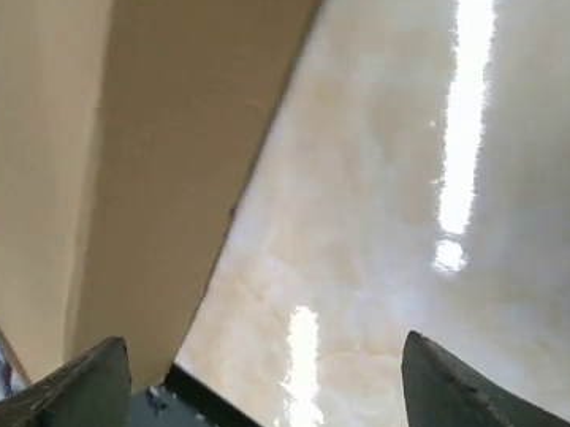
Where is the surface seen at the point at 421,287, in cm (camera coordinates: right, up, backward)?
(4.1, -2.2, -18.3)

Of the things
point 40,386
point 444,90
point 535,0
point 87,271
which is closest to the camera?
point 40,386

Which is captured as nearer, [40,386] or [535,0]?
[40,386]

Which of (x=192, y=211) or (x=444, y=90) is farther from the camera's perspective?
(x=192, y=211)

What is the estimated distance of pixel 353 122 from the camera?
188mm

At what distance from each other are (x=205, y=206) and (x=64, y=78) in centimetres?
6.9

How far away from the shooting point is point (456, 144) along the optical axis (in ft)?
0.54

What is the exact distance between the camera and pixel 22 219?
24.0cm

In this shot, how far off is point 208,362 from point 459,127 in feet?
0.58

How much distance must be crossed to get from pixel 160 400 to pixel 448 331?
8.08 inches

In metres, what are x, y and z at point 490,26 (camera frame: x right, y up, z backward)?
(0.048, 0.044, -0.150)

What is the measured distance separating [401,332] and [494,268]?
42mm

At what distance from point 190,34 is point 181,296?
5.06 inches

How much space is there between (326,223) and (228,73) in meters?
0.06

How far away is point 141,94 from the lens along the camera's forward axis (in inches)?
6.98

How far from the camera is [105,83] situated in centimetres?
16.9

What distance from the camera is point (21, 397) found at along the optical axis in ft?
0.33

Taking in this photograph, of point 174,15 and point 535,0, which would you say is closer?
point 535,0

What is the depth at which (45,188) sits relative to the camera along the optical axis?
0.21 m

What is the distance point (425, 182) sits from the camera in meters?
0.17

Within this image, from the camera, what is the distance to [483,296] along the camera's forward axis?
0.17m

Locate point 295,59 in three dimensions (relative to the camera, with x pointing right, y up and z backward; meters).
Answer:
(0.003, 0.048, -0.199)

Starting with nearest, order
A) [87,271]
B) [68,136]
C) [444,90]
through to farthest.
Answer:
[444,90], [68,136], [87,271]
